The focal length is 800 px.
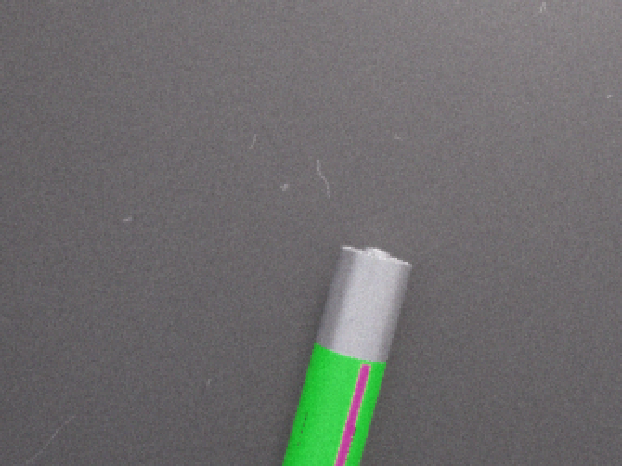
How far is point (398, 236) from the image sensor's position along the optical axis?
0.683ft

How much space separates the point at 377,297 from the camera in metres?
0.19

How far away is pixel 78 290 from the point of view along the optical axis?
21.9 cm

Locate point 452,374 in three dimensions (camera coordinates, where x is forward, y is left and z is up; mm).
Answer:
(206, -36, -36)

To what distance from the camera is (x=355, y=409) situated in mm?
192

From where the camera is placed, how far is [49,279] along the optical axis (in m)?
0.22

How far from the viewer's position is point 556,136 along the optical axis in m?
0.20

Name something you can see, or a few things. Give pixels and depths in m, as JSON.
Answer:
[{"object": "battery", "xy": [342, 383], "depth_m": 0.191}]

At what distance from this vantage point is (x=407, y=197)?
0.21m

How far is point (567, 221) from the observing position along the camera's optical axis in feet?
0.67
